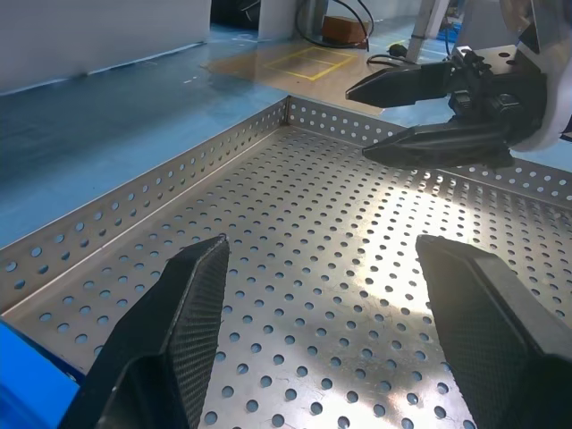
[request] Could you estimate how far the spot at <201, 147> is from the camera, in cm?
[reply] Its depth is about 34.1 centimetres.
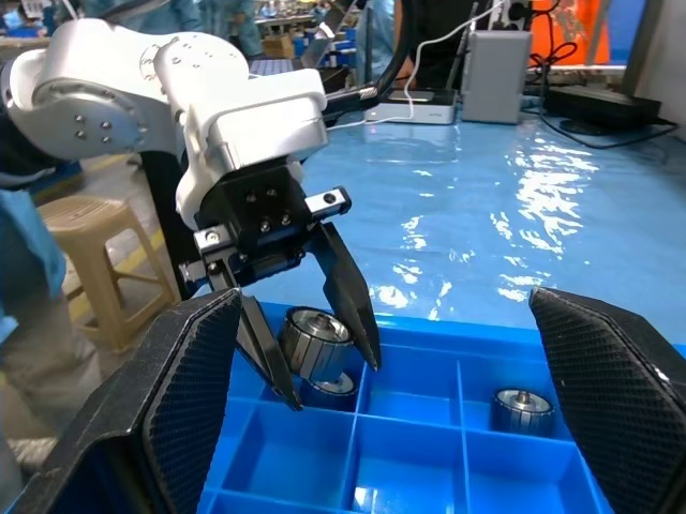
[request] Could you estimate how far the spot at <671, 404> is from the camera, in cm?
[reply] Its depth is about 6.0 centimetres.
